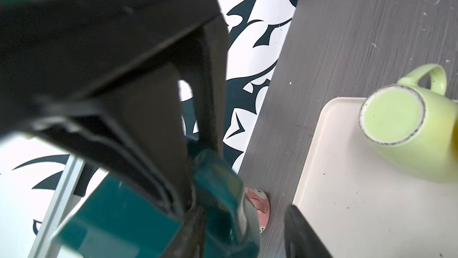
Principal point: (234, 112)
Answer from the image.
Quick one: the light green mug relative to the gripper fingertips, in inches, axes x right, y up, z backward? -> 5.8, 1.6, -2.9
